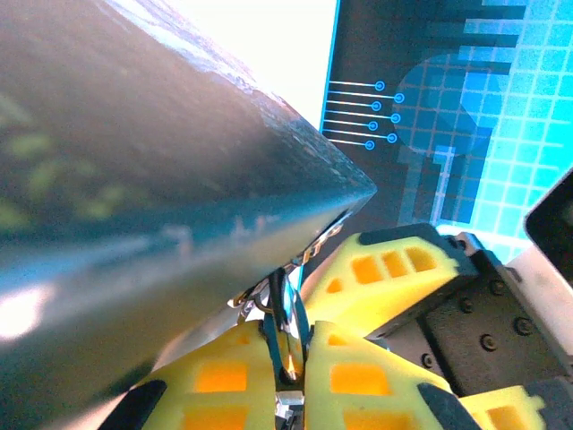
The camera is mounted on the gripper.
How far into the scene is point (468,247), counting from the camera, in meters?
About 0.152 meters.

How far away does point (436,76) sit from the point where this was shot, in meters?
It's roughly 0.624 meters from the lens.

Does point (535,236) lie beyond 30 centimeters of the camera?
No

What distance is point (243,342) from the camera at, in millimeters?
77 millimeters, roughly.

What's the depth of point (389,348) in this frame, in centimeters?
I'd say 17.6 centimeters.

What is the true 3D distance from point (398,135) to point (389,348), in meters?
Around 0.557 meters.

